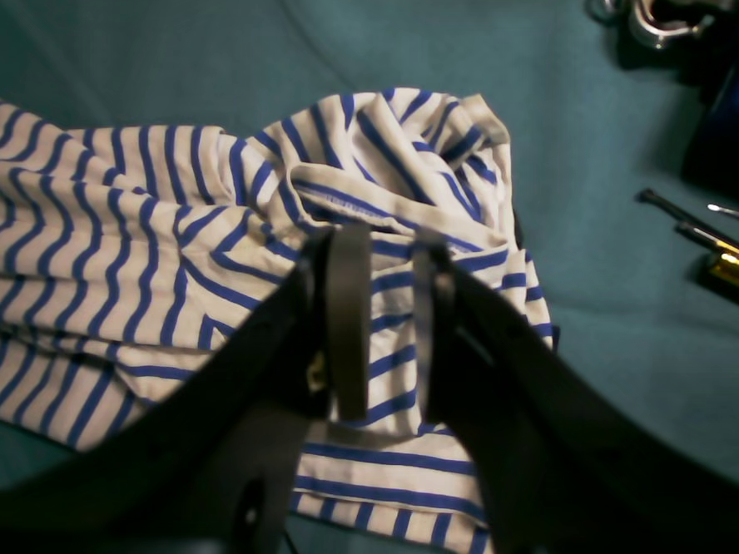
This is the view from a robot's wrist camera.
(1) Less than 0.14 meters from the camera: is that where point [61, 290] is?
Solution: no
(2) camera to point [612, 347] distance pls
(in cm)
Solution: 21.9 centimeters
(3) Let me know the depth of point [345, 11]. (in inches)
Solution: 10.2 inches
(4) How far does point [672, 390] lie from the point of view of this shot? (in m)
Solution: 0.213 meters
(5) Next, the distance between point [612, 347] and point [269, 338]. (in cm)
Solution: 19.7 centimeters
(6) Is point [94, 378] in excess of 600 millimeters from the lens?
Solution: no
